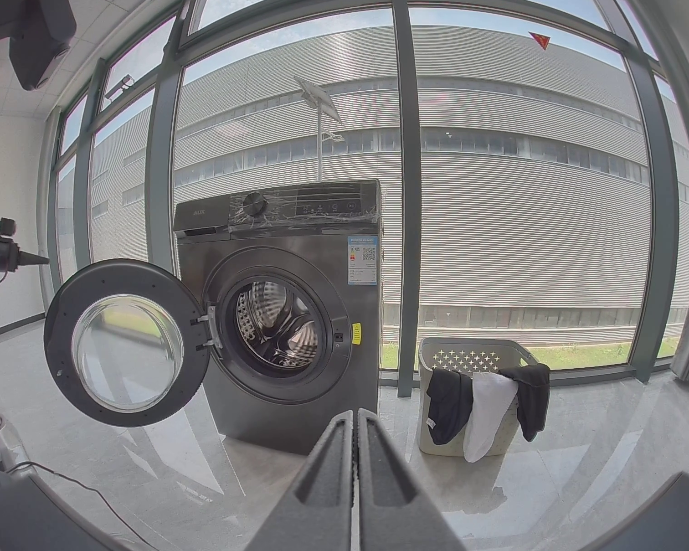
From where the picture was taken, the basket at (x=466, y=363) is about 0.785 m away.
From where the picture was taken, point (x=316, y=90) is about 0.984 m away.
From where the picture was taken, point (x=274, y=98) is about 1.071 m away.
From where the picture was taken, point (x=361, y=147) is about 1.015 m away.
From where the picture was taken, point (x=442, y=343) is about 0.806 m away.
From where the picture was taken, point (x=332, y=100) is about 1.007 m away.
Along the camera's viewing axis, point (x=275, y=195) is 0.542 m out.
